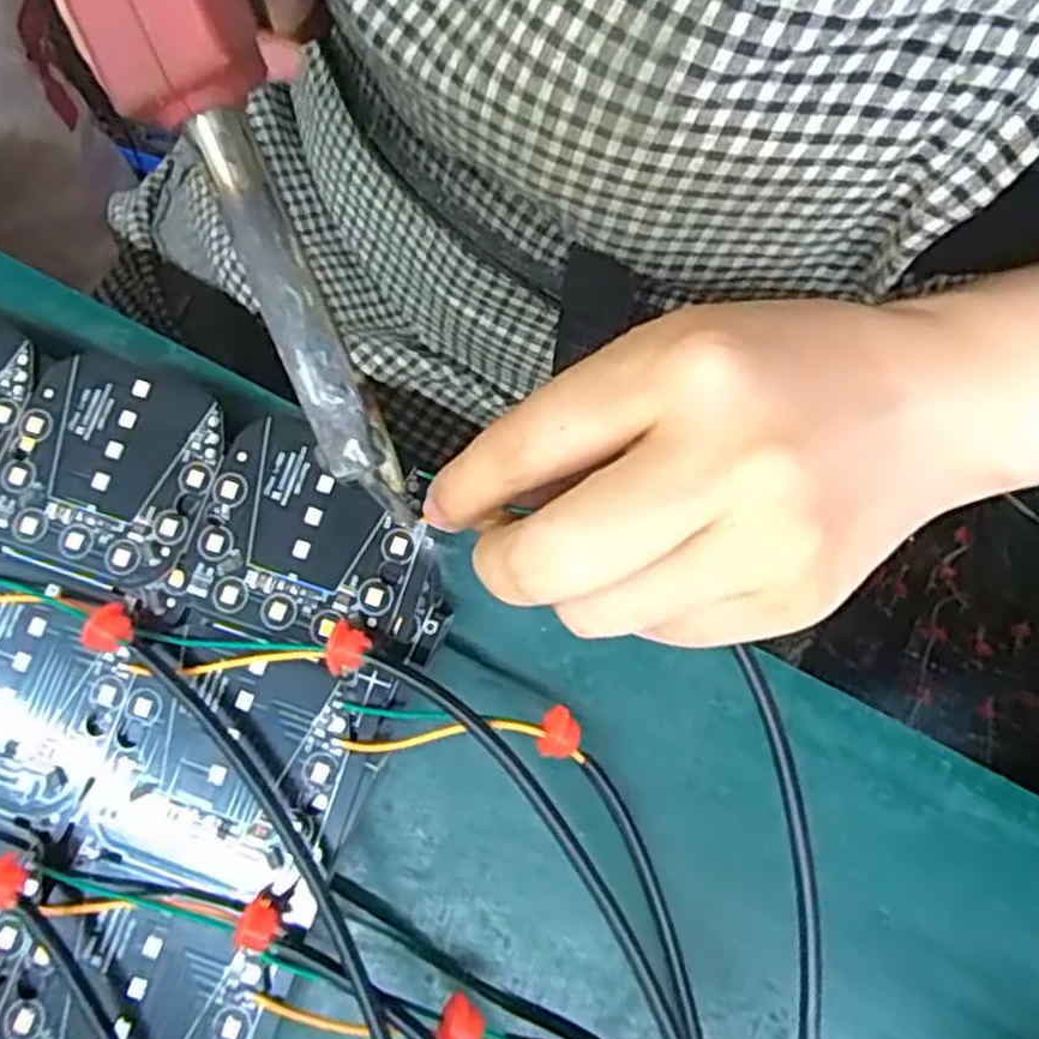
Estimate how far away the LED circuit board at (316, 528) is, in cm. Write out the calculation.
Endpoints: (205, 506), (445, 629)
True size: about 6.6 cm
Size in pixels = sqrt((445 - 205)^2 + (629 - 506)^2) = 270 px
Focal length: about 870 px
Depth = focal length * true size / size in pixels = 870 * 6.6 / 270 = 21.3 cm
